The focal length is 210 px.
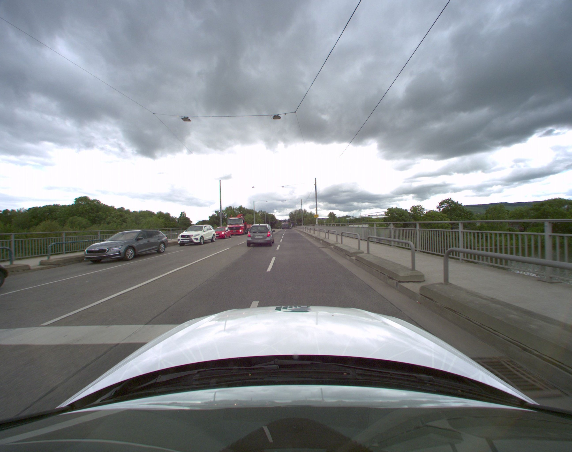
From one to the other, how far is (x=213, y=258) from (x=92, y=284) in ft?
14.8

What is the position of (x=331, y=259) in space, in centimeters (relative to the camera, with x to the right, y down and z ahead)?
(181, 150, 927)

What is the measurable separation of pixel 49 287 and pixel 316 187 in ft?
135

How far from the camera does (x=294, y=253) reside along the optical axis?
1157 cm

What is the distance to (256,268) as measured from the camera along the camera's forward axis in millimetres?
7523

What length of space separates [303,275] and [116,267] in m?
7.67

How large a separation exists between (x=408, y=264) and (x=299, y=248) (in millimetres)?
7384

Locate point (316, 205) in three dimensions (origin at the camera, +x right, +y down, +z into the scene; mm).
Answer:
(5449, -3943, 44199)

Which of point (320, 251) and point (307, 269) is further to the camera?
point (320, 251)

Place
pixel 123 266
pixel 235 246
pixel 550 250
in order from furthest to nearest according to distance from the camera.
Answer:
pixel 235 246 → pixel 123 266 → pixel 550 250

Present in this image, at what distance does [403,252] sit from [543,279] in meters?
4.76

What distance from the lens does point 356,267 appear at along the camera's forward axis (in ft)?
24.9

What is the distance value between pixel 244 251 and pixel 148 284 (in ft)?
22.8

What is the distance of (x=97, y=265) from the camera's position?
960 centimetres

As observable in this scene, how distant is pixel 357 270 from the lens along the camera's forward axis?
709cm

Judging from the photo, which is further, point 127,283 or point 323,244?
point 323,244

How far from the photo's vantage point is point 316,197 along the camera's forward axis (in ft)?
145

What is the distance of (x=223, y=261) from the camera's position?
9.34m

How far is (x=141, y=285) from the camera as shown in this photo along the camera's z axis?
18.2 feet

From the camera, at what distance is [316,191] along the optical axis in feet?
145

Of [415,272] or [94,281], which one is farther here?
[94,281]

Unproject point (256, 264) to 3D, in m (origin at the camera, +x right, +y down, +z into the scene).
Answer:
(-1.34, 1.55, 8.57)

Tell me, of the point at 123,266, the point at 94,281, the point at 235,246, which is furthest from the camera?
the point at 235,246
